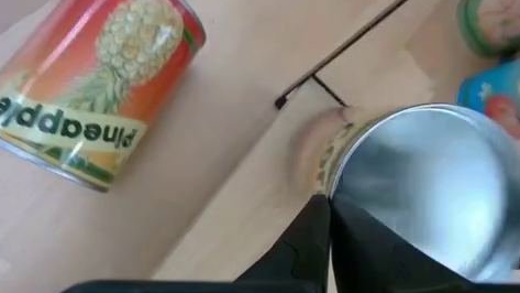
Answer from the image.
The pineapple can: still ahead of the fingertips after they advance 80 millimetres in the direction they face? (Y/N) N
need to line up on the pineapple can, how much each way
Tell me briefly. Approximately 100 millimetres left and 27 millimetres up.
